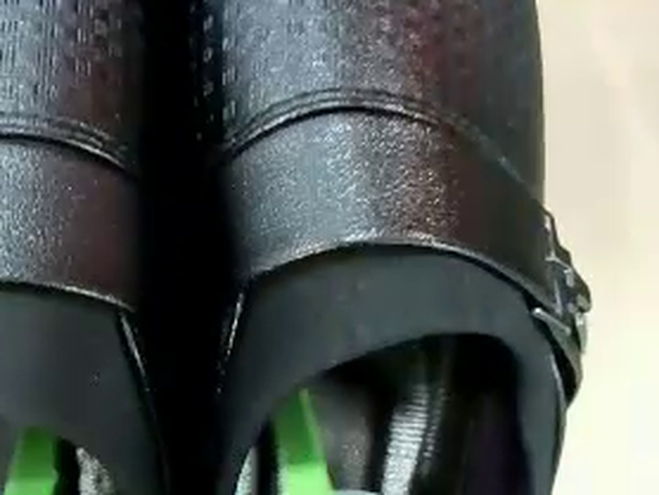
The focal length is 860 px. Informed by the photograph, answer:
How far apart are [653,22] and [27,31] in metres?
0.302

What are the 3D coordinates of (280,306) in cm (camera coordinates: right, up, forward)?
(-0.6, -0.8, 11.3)

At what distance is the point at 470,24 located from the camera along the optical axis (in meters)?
0.138

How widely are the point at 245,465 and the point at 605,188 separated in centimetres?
25.1

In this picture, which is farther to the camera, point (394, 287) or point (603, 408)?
point (603, 408)

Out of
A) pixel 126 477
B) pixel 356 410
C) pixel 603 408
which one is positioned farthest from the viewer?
pixel 603 408

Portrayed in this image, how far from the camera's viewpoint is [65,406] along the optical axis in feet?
0.328

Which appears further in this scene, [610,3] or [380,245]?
[610,3]

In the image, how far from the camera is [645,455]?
322mm

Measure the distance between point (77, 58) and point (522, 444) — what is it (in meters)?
0.088

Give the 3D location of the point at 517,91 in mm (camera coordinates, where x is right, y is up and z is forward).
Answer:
(33, 26, 144)

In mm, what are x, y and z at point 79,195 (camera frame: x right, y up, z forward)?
(-34, 7, 114)

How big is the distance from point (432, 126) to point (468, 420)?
0.045m

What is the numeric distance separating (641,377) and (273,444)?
0.248 m

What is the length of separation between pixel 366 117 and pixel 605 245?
0.754 feet

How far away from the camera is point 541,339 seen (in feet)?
0.404

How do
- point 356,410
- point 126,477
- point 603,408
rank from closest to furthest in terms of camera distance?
point 126,477
point 356,410
point 603,408

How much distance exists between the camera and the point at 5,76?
0.116 meters

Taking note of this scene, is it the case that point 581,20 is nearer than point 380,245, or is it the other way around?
point 380,245

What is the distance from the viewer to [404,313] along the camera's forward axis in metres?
0.110

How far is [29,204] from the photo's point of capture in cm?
11.0

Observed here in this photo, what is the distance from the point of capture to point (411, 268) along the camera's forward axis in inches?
4.47

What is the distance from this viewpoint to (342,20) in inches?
5.09
